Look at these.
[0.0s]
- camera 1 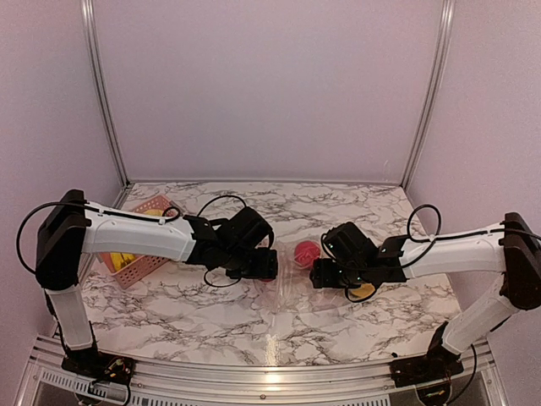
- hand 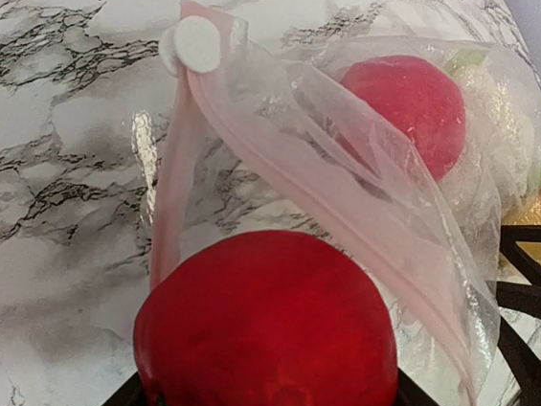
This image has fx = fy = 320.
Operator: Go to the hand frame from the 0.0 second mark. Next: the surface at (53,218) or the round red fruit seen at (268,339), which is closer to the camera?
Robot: the round red fruit seen at (268,339)
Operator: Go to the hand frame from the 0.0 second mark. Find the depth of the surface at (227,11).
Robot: ~0.184 metres
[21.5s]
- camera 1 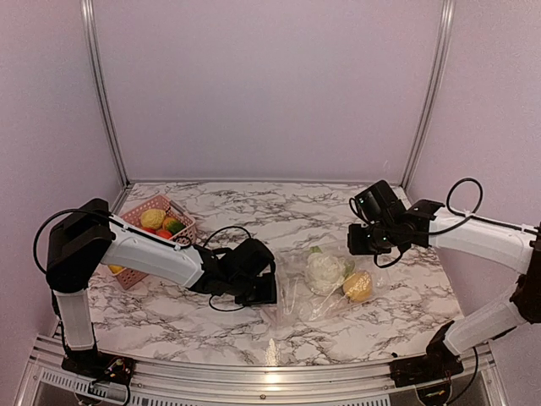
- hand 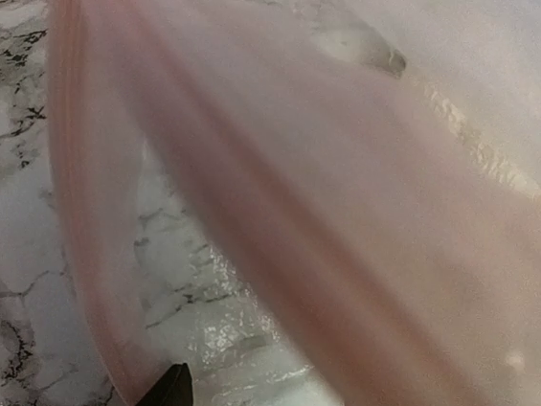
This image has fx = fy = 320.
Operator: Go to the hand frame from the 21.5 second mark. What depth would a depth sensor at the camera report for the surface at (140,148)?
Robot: ~0.092 metres
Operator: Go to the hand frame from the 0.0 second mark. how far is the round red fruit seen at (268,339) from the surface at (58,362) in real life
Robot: ~0.133 metres
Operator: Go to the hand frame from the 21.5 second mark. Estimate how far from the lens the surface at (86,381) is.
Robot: ~0.077 metres
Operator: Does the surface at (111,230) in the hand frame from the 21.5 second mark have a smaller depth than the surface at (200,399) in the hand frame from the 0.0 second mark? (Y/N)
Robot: N
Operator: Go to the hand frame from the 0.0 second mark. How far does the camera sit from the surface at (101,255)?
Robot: ~0.141 metres
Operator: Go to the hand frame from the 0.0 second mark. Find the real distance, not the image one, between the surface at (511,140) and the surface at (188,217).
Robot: ~0.205 metres
